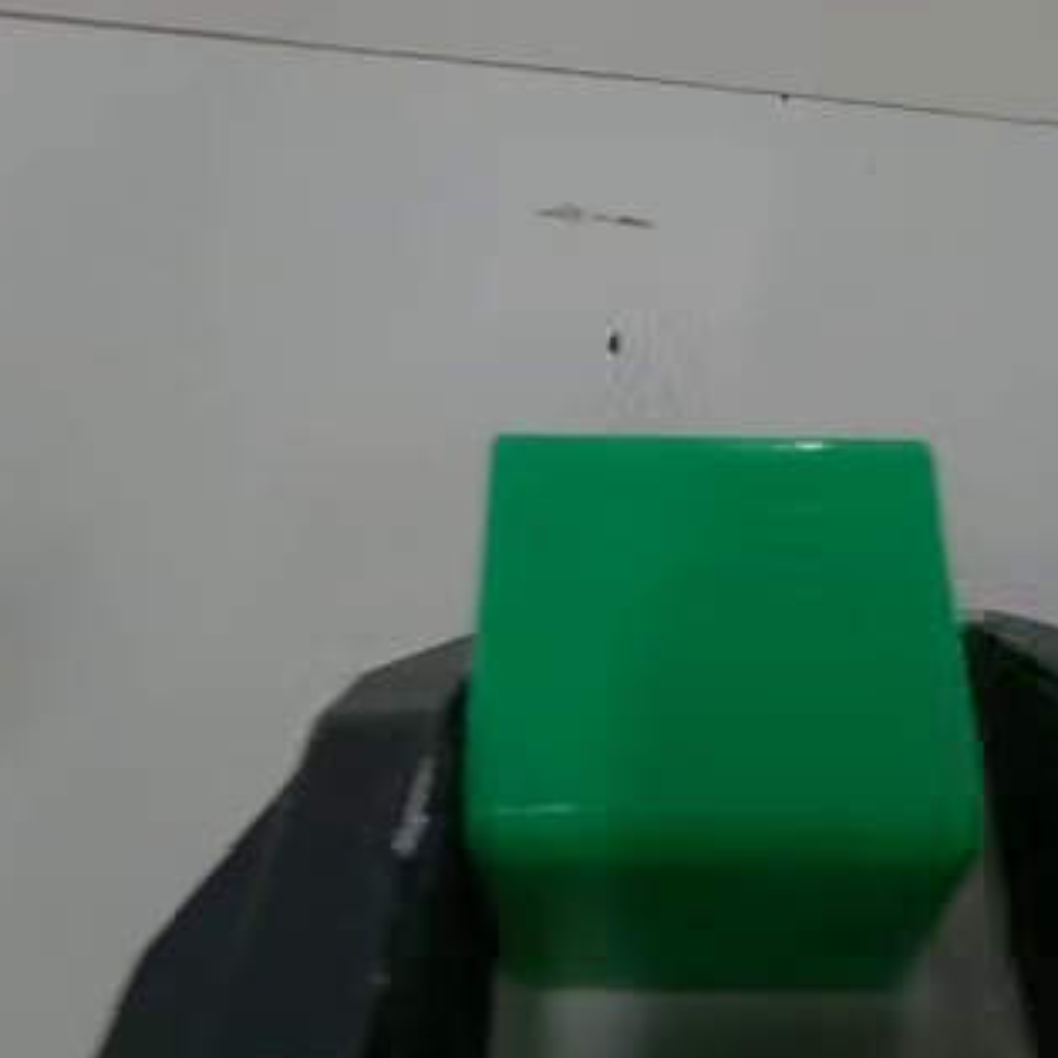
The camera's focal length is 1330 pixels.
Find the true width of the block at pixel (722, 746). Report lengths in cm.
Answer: 2.8 cm
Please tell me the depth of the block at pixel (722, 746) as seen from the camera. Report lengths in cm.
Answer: 7.3 cm
